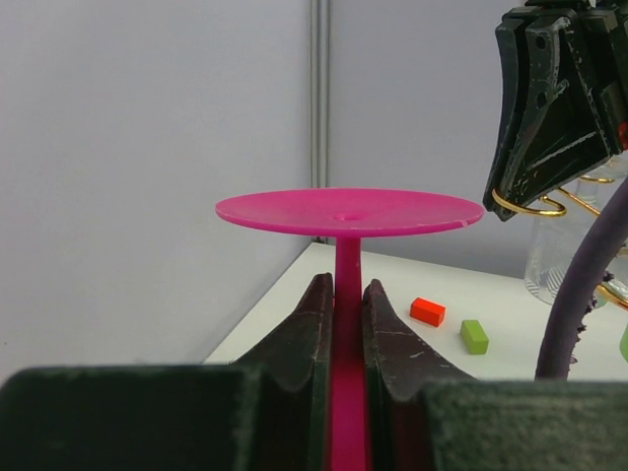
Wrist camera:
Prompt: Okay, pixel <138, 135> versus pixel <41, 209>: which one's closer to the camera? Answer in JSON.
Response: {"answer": "pixel <41, 209>"}

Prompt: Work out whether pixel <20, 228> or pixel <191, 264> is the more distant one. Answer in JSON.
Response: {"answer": "pixel <191, 264>"}

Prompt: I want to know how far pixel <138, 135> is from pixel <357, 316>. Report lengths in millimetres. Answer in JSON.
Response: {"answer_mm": 421}

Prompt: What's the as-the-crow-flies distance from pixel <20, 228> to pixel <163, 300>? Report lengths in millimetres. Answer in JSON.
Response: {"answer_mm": 207}

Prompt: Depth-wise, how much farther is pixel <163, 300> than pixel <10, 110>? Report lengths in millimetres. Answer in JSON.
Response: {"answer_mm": 202}

